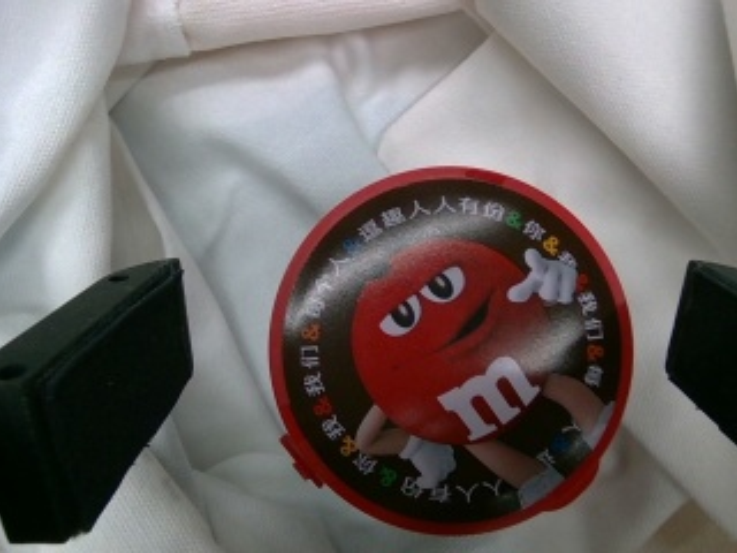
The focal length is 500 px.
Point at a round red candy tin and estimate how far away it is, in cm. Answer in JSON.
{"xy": [452, 346], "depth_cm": 8.5}
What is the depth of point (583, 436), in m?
0.086
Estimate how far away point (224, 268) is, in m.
0.169
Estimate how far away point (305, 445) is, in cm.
8.5
